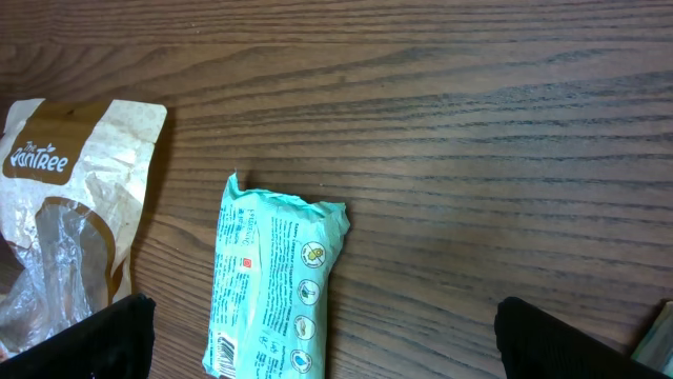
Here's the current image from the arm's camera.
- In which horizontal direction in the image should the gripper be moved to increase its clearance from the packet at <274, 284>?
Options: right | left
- right
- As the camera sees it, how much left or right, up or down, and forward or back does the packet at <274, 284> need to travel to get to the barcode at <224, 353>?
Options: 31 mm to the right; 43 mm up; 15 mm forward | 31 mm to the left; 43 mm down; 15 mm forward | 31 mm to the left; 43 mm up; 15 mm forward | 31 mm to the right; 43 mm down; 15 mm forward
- 31 mm to the left; 43 mm down; 15 mm forward
